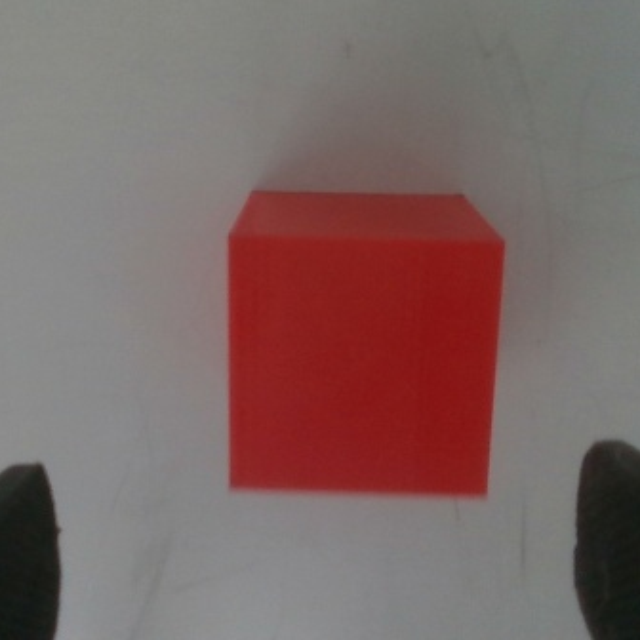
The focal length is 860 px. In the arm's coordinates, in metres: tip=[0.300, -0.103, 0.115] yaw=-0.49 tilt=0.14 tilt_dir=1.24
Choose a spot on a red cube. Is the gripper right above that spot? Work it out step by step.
Red cube: pixel (362, 269)
Going straight down, the gripper lands at: (329, 403)
Offset right in the image: about 0.007 m
Offset up in the image: about 0.025 m
Image right, in the arm's axes = (cos(yaw), sin(yaw)) = (cos(-0.49), sin(-0.49)) = (0.882, -0.471)
Image up, in the arm's axes = (-sin(yaw), cos(yaw)) = (0.471, 0.882)
Move = offset right * image right + offset up * image up = 0.007 * (0.882, -0.471) + 0.025 * (0.471, 0.882) = (0.018, 0.019) m
New position = tip + move = (0.300, -0.103) + (0.018, 0.019) = (0.318, -0.084) m
Distance to move = sqrt(0.018^2 + 0.019^2) = 0.026 m
Lined up (within 0.02 m)? 0.026 >= 0.02, so no
